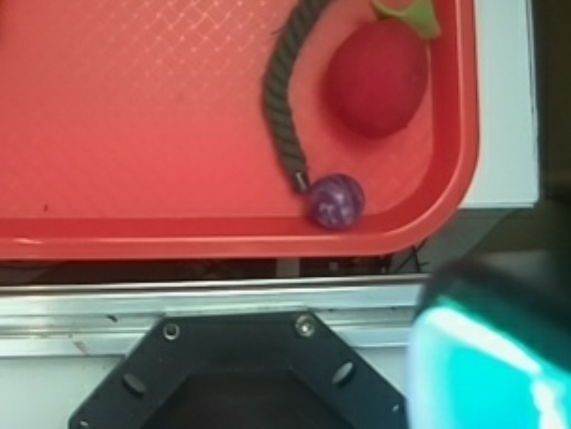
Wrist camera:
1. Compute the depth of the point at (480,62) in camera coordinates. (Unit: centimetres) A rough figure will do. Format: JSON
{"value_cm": 32}
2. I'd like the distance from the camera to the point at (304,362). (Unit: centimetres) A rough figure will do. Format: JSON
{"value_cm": 28}
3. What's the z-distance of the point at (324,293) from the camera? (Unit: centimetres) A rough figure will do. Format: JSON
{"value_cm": 30}
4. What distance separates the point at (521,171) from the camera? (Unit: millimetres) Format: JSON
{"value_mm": 332}
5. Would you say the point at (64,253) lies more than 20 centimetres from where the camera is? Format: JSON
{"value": true}
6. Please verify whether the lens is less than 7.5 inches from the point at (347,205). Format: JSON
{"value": false}
